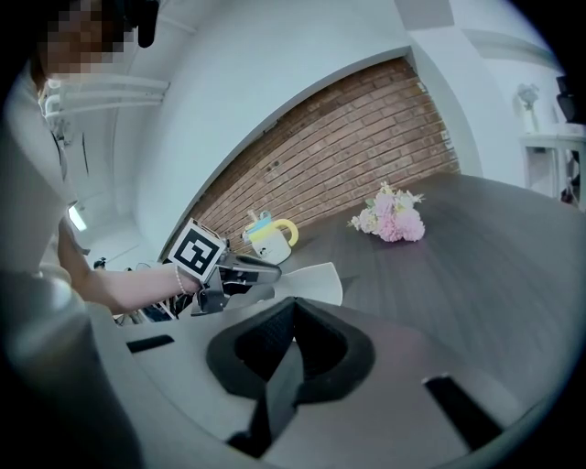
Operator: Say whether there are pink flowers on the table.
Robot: Yes, there are.
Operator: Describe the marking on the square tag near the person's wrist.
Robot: A black-and-white square marker pattern
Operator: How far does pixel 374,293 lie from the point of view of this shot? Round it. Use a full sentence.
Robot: Seen from the camera, pixel 374,293 lies at a depth of 18 cm.
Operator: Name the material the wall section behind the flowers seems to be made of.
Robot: Brick
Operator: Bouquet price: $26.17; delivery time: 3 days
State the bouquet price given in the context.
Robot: $26.17
